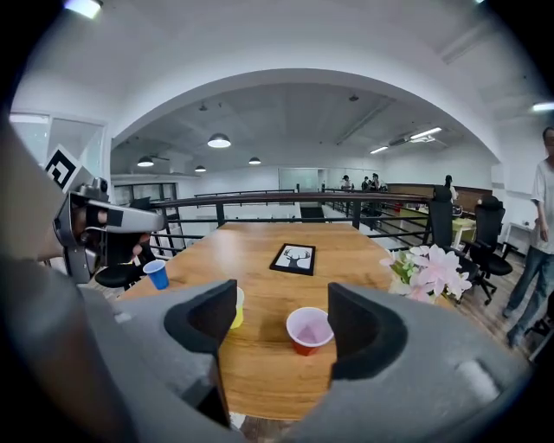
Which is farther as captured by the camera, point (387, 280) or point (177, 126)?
point (177, 126)

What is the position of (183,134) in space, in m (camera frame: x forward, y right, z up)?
(3.502, -3.340, 2.907)

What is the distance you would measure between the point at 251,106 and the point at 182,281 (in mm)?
4380

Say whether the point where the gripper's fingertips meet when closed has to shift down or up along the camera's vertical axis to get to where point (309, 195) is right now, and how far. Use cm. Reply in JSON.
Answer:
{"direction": "up", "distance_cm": 24.4}

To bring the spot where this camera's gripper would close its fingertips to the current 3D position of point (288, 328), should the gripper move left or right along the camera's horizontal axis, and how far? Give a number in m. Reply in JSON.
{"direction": "right", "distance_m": 0.021}

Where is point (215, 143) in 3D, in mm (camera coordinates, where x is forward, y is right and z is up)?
(2535, -1451, 1676)

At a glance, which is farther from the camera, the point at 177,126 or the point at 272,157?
the point at 272,157

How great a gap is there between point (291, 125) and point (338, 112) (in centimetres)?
177.5

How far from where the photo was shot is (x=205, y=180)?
6.145m

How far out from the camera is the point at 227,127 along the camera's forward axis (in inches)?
150.69

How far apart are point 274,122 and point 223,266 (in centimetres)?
502.1

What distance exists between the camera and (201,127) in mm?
3437

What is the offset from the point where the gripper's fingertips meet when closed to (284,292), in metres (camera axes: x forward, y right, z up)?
(0.235, 0.020, -0.158)

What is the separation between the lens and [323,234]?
0.773 m

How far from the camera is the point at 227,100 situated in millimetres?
2631

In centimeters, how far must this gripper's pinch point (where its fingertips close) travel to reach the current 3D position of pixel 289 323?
14.4

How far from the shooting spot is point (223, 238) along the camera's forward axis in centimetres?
72.8

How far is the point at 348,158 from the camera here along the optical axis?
5533mm

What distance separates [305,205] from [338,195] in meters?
5.525

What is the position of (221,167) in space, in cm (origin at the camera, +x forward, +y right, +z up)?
(593.1, -289.7, 249.4)

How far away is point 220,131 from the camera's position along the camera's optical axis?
12.959 feet

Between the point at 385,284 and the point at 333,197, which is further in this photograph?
the point at 333,197

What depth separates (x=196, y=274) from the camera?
0.399 meters

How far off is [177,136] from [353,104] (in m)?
5.772

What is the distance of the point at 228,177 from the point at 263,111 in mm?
3685

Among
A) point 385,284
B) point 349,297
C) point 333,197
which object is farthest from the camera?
point 333,197

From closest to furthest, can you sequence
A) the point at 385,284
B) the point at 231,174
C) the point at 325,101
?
the point at 385,284 < the point at 325,101 < the point at 231,174
